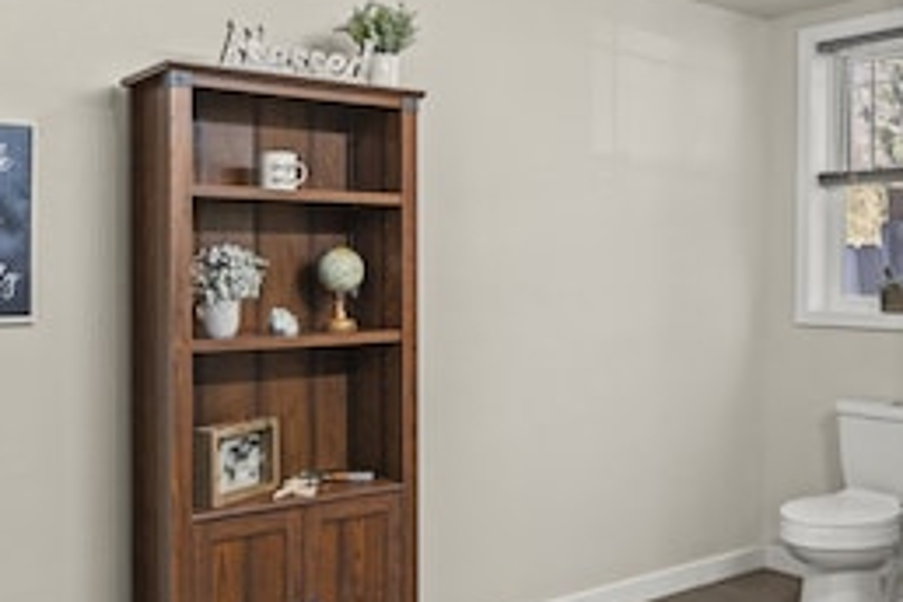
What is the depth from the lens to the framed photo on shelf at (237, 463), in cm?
297.7
